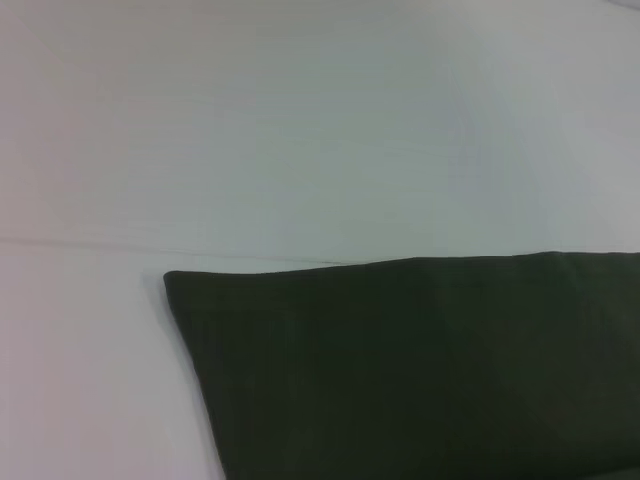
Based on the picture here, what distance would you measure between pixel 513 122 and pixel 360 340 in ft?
0.973

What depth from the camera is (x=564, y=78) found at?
60.8 cm

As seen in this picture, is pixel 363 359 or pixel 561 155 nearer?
pixel 363 359

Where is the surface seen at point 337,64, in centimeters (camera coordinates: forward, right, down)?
(47.7, 1.9, -13.9)

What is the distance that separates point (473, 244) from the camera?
14.29 inches

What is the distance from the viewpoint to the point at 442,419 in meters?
0.266

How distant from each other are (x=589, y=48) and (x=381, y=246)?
0.514 meters

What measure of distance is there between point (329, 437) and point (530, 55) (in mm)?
514

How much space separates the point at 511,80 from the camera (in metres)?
0.563

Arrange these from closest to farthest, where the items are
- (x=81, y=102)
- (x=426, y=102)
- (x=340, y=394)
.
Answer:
(x=340, y=394) < (x=81, y=102) < (x=426, y=102)

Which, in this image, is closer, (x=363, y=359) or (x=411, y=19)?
(x=363, y=359)

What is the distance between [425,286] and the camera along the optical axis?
32.3 cm

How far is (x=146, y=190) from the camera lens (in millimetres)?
309

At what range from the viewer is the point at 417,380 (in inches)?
10.88

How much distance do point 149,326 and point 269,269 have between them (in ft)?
0.219

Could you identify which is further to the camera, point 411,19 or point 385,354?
point 411,19

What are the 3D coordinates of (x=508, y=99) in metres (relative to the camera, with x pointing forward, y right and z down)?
(0.530, 0.169, -0.124)

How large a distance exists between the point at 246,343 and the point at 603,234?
278 mm

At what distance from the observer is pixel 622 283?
1.248 feet

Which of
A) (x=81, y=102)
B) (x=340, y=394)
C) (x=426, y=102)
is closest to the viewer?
(x=340, y=394)

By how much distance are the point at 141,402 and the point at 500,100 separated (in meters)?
0.412

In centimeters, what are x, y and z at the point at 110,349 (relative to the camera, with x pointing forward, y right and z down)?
(24.3, -8.0, 4.2)

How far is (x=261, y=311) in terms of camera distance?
0.277m
